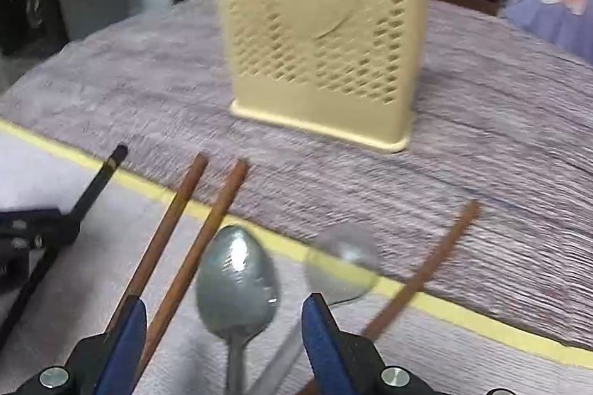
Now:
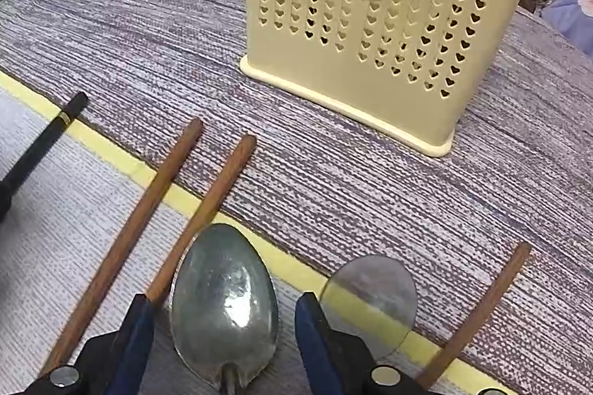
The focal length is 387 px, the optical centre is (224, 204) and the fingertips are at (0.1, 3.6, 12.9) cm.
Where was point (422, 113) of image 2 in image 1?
[375, 120]
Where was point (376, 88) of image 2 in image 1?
[336, 107]
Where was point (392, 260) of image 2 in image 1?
[362, 230]
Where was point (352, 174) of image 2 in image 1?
[325, 175]
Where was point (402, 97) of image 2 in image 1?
[357, 110]
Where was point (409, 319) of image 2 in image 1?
[378, 269]
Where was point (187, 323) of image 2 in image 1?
[206, 296]
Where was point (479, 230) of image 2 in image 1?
[436, 200]
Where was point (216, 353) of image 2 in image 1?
[226, 317]
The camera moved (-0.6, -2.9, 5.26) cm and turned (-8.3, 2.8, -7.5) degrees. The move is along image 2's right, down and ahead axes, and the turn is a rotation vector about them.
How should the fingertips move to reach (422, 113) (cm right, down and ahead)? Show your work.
In image 1: (375, 120)
Lens distortion: too large to triangulate
Estimated depth ≈ 17.3 cm
Right of the camera ≈ 10.0 cm
Down from the camera ≈ -4.6 cm
Offset = (right, down, depth) - fingertips = (10.0, -4.6, 17.3) - (0.1, 3.6, 12.9) = (9.9, -8.2, 4.4) cm
Would closing now pinch that exact spot? no
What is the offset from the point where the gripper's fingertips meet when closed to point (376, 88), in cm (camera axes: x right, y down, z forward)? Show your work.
In image 1: (336, 107)
Lens distortion: too large to triangulate
Estimated depth ≈ 18.0 cm
Right of the camera ≈ 7.8 cm
Down from the camera ≈ -5.9 cm
Offset = (right, down, depth) - fingertips = (7.8, -5.9, 18.0) - (0.1, 3.6, 12.9) = (7.7, -9.5, 5.1) cm
Would closing now pinch that exact spot? no
